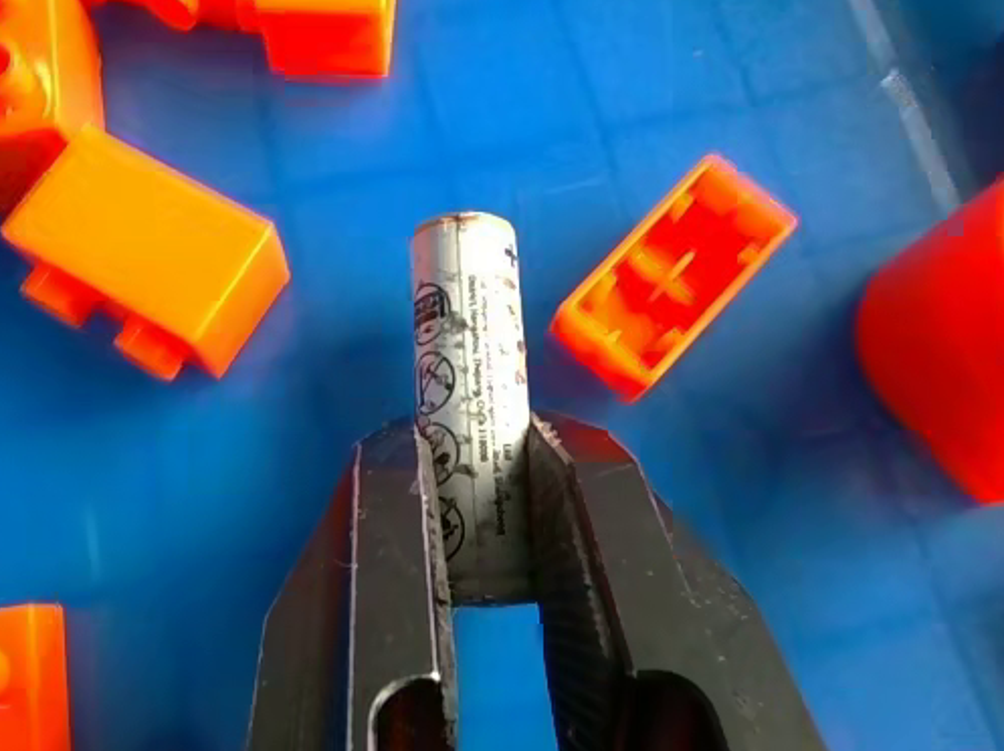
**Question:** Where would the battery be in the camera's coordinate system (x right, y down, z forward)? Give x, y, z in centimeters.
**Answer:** (0.8, -0.7, 9.5)

